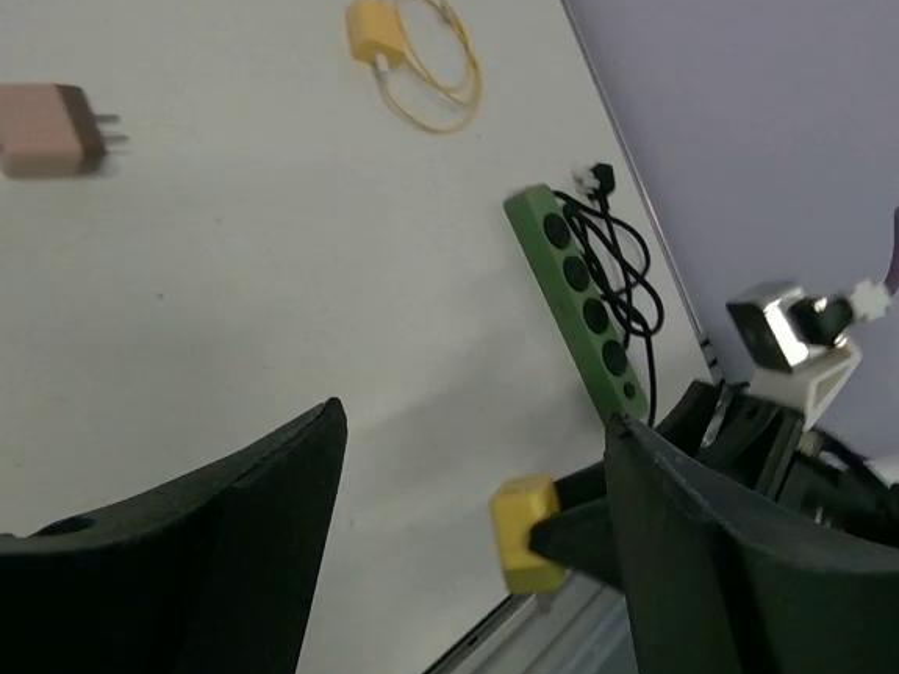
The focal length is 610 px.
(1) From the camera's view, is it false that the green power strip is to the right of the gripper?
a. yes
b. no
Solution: b
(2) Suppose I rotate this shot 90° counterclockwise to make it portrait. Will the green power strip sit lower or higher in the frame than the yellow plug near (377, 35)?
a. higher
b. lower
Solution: a
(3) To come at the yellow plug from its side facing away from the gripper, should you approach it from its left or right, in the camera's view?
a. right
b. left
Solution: b
